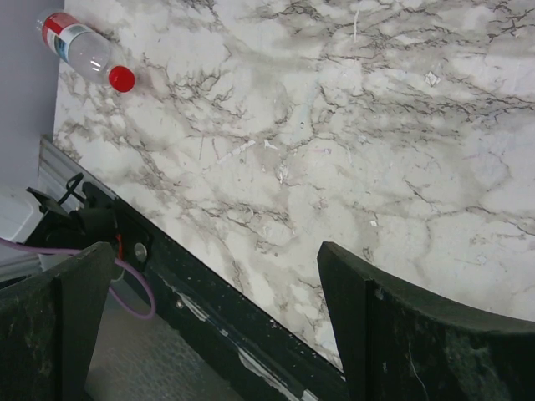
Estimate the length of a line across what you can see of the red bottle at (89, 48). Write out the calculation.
Actual size ≈ 6.1 cm
Endpoints: (73, 68), (101, 35)
Apparent size = √((101 - 73)² + (68 - 35)²) = 43 px
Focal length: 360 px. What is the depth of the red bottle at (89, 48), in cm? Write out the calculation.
Distance = focal length × actual size / apparent size = 360 × 6.1 / 43 = 51.1 cm
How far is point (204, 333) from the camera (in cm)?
48.2
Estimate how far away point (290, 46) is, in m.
0.349
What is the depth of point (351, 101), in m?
0.317
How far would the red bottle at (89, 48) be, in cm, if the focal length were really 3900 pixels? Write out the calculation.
Distance = focal length × actual size / apparent size = 3900 × 6.1 / 43 = 553.3 cm
